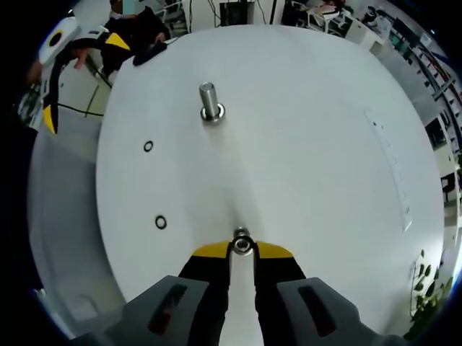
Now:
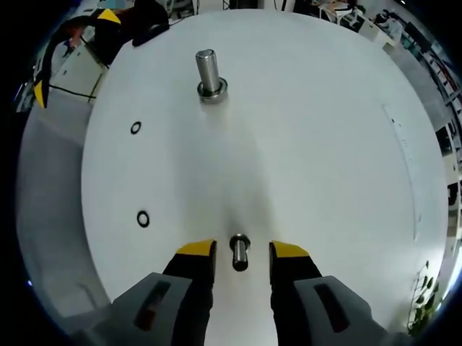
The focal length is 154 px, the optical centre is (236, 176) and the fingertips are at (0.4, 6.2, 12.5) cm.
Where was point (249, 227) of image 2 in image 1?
[249, 228]
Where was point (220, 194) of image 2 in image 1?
[222, 200]
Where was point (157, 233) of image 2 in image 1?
[173, 234]
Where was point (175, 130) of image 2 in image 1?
[183, 149]
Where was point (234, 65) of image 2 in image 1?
[228, 82]
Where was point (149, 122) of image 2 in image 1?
[158, 140]
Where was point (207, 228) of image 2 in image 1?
[215, 230]
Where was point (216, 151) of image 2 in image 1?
[218, 166]
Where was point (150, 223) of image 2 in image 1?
[167, 225]
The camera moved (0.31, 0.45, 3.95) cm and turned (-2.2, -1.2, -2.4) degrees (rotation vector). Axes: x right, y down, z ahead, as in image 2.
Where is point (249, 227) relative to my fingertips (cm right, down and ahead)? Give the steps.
Match in image 1: (249, 228)
Lens distortion: small
With the camera's turn undone = (249, 228) rotated by (2.2, 1.2, 2.4) degrees = (250, 222)
Parallax in y = 222 - 227 = -5 px, too small to triangulate
Estimated depth ≈ 13.9 cm
Right of the camera ≈ 1.3 cm
Down from the camera ≈ 4.8 cm
Offset = (right, down, depth) - fingertips = (1.3, 4.8, 13.9) - (0.4, 6.2, 12.5) = (0.9, -1.4, 1.4) cm
If I closed now, would that point be between the fingertips? maybe
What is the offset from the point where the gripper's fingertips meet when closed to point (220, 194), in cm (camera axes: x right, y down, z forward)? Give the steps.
Match in image 1: (222, 200)
Lens distortion: small
With the camera's turn undone = (222, 200) rotated by (2.2, 1.2, 2.4) degrees = (224, 193)
Parallax in x = 224 - 220 = 4 px, too small to triangulate
Estimated depth ≈ 14.6 cm
Right of the camera = (x - centre x) × depth / focal length = (220 - 236) × 14.6 / 154 = -1.5 cm
Down from the camera = (y - centre y) × depth / focal length = (194 - 176) × 14.6 / 154 = 1.7 cm
Offset = (right, down, depth) - fingertips = (-1.5, 1.7, 14.6) - (0.4, 6.2, 12.5) = (-1.9, -4.5, 2.1) cm
If I closed now, would that point be between the fingertips? no
